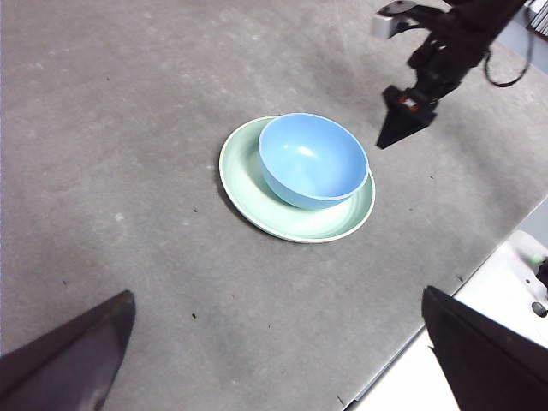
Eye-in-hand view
Estimate the distance from the camera to pixel (267, 61). Answer in millimetres. Just the number. 643
Which is closest to the camera between pixel (348, 265) and pixel (466, 238)? pixel (348, 265)
If I'm looking through this camera, how far away is pixel (515, 169)? Answer in millimetres. Just the number. 628
